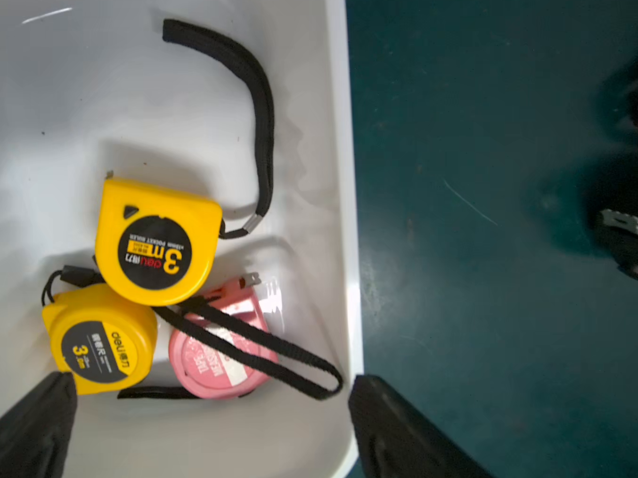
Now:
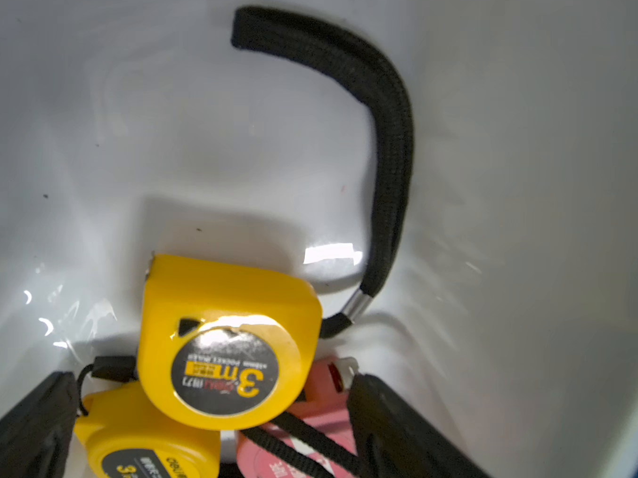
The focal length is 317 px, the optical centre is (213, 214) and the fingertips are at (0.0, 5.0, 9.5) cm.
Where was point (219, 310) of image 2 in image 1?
[151, 200]
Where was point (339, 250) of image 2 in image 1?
[239, 188]
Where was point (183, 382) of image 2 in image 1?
[126, 258]
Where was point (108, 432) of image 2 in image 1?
[68, 310]
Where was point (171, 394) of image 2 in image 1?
[117, 269]
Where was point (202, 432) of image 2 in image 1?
[140, 308]
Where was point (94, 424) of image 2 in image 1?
[58, 306]
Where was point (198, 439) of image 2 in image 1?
[137, 316]
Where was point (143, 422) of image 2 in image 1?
[96, 300]
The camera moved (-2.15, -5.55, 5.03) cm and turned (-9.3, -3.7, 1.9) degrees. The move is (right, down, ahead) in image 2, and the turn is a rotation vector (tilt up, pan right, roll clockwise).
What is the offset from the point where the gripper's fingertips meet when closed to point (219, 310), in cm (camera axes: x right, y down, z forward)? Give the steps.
Same point in image 1: (151, 200)
Lens distortion: small
Corrected for the turn = (151, 200) rotated by (9.3, 3.7, -1.9) degrees = (170, 150)
Parallax in y = 150 - 310 = -160 px
Pixels from centre = 150 - 214 = -64 px
Depth = (focal length · move down - pixels from centre · move ahead) / parallax = (317 · (-5.55) - (-64) · 5.03) / (-160) = (-1759.35 - (-321.92)) / (-160) = -1437.43 / (-160) = 9.0 cm
Right of the camera = (x - centre x) · depth / focal length = (219 - 213) · 9.0 / 317 = 0.2 cm
Down from the camera = (y - centre y) · depth / focal length = (310 - 214) · 9.0 / 317 = 2.7 cm
From the fingertips = (right, down, depth) - fingertips = (0.2, 2.7, 9.0) - (0.0, 5.0, 9.5) = (0.2, -2.3, -0.5) cm
If I closed now, would that point be between the fingertips? no
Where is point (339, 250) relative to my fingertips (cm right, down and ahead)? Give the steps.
Same point in image 1: (239, 188)
Lens distortion: small
Corrected for the turn = (239, 188) rotated by (9.3, 3.7, -1.9) degrees = (259, 133)
Parallax in y = 133 - 250 = -117 px
Pixels from centre = 133 - 214 = -81 px
Depth = (focal length · move down - pixels from centre · move ahead) / parallax = (317 · (-5.55) - (-81) · 5.03) / (-117) = (-1759.35 - (-407.43)) / (-117) = -1351.92 / (-117) = 11.6 cm
Right of the camera = (x - centre x) · depth / focal length = (339 - 213) · 11.6 / 317 = 4.6 cm
Down from the camera = (y - centre y) · depth / focal length = (250 - 214) · 11.6 / 317 = 1.3 cm
From the fingertips = (right, down, depth) - fingertips = (4.6, 1.3, 11.6) - (0.0, 5.0, 9.5) = (4.6, -3.7, 2.1) cm
If I closed now, would that point be between the fingertips? no
